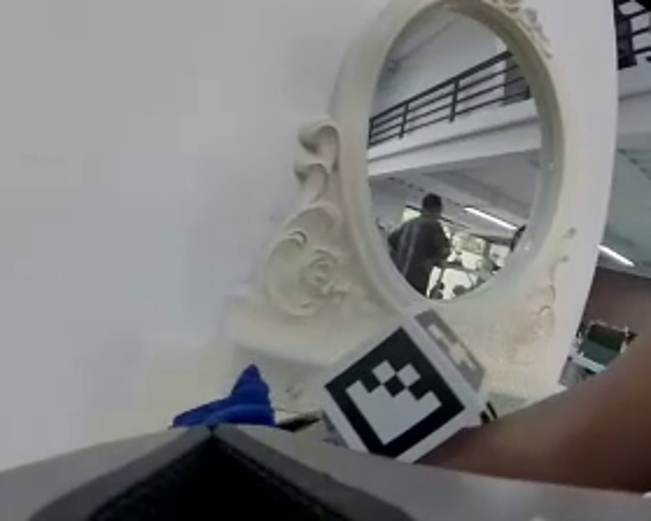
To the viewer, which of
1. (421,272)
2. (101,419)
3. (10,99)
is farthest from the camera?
(421,272)

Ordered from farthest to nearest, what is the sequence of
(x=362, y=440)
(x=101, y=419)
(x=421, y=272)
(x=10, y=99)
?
1. (x=421, y=272)
2. (x=101, y=419)
3. (x=10, y=99)
4. (x=362, y=440)

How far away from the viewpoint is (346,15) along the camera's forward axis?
1.891 ft

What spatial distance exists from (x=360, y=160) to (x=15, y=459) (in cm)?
88.1

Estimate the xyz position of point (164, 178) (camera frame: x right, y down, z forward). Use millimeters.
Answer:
(-252, -134, 514)

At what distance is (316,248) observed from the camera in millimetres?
572

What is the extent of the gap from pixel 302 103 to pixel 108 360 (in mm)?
561

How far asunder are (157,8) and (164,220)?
366 mm

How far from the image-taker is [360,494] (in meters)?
0.074

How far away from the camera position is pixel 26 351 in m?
0.465

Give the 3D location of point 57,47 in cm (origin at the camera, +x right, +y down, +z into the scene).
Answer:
(-41.5, -36.4, 41.2)

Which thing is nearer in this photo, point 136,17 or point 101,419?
point 136,17

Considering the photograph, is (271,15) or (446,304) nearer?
(271,15)

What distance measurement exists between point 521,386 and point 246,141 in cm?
65.8

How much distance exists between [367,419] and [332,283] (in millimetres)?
413

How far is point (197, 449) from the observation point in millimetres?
89

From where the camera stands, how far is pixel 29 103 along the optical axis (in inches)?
16.19

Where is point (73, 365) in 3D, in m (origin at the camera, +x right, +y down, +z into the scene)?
(-0.431, 0.194, 0.500)

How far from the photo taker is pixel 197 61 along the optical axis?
50.3 cm

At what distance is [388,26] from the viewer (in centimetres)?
55.7

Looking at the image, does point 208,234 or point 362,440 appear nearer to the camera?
point 362,440

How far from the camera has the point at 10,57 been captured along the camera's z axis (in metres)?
0.383

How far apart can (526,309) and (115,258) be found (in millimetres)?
810
